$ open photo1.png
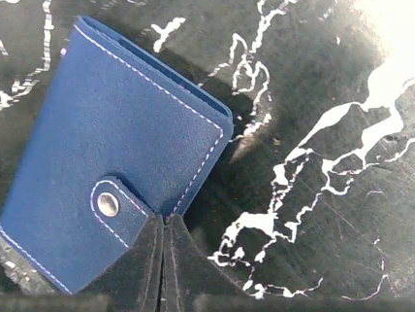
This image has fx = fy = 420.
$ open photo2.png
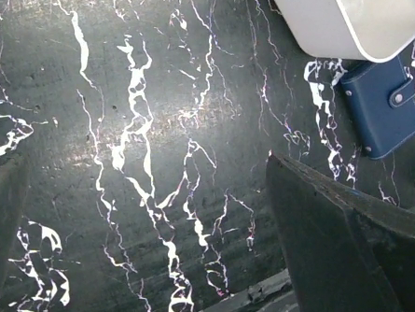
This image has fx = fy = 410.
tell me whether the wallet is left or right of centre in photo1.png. left
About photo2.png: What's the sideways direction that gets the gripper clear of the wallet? left
